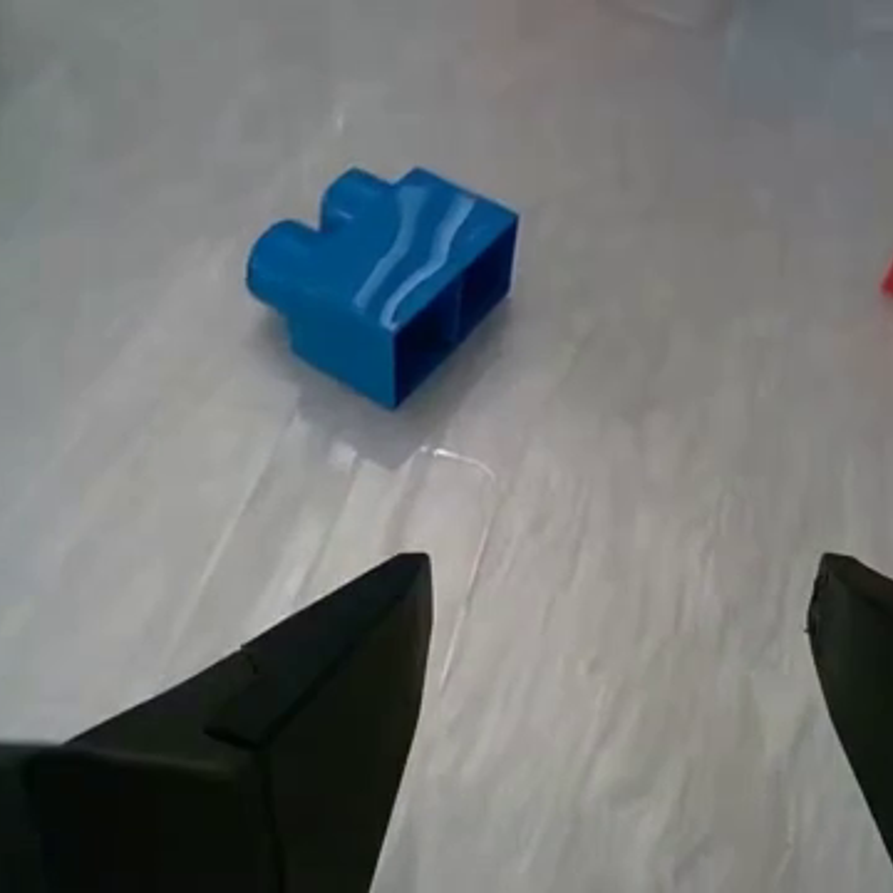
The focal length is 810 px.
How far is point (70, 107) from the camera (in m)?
0.286
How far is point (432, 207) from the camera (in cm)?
23.0
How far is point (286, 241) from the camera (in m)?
0.219
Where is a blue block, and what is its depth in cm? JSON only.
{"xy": [385, 281], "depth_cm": 21.2}
